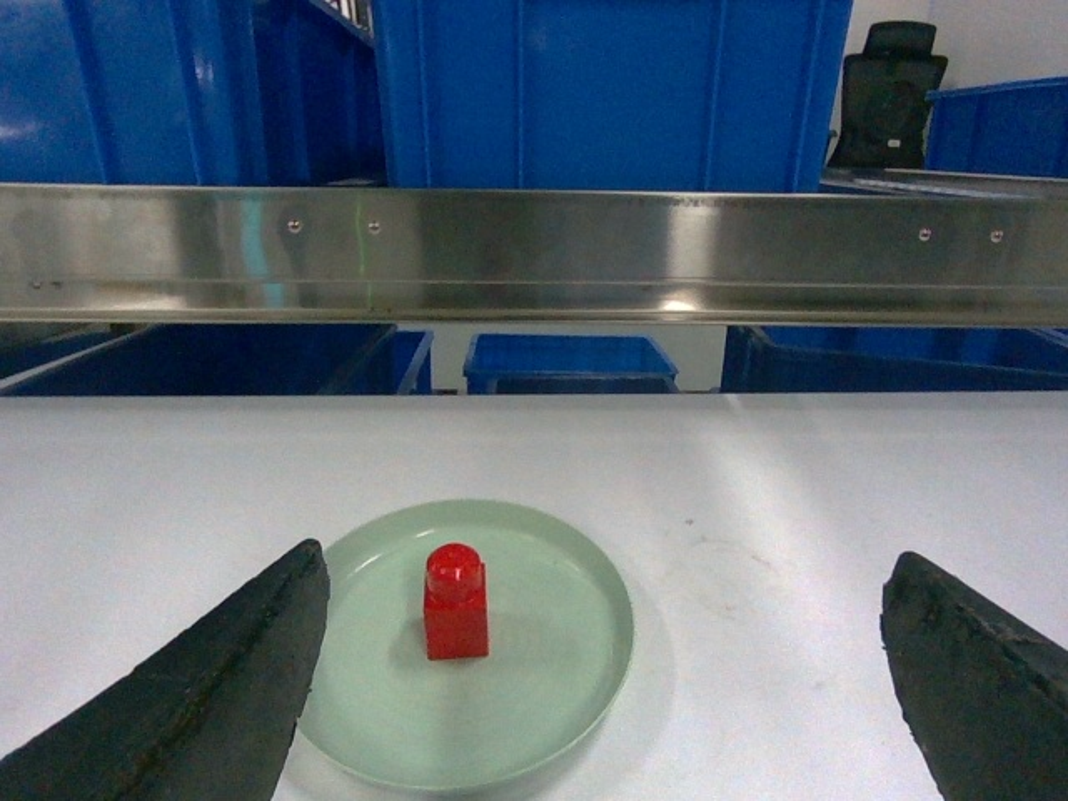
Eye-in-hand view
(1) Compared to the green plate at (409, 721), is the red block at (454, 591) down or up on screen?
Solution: up
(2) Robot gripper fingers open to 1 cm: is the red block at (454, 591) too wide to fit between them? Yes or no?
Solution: Yes
